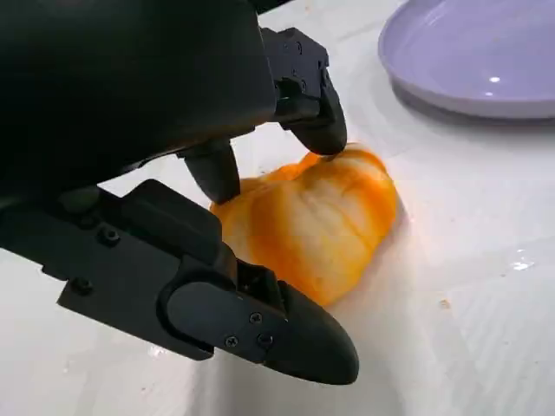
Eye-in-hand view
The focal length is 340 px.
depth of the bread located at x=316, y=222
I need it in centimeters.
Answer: approx. 14.9 centimeters
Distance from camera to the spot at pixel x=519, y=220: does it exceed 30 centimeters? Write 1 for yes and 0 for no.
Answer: 0
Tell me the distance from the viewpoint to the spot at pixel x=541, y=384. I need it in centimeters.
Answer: approx. 11.6 centimeters
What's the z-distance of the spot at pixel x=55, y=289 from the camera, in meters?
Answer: approx. 0.257 meters
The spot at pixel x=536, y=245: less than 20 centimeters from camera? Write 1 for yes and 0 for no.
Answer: 1
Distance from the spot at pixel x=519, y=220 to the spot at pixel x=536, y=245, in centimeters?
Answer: approx. 1.5 centimeters
